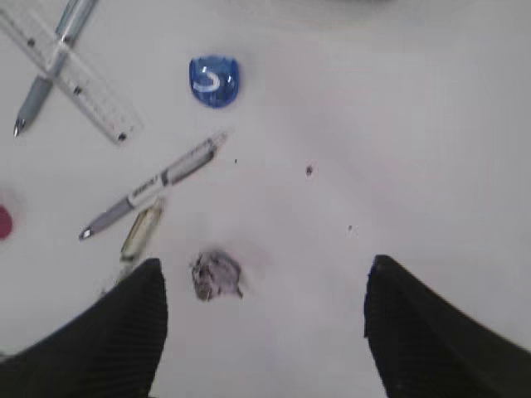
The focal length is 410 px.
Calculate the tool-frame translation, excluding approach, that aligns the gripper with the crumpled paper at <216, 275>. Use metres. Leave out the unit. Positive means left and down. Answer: [0.034, 0.121]
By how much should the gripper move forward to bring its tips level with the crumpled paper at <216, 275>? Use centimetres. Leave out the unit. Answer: 15.8
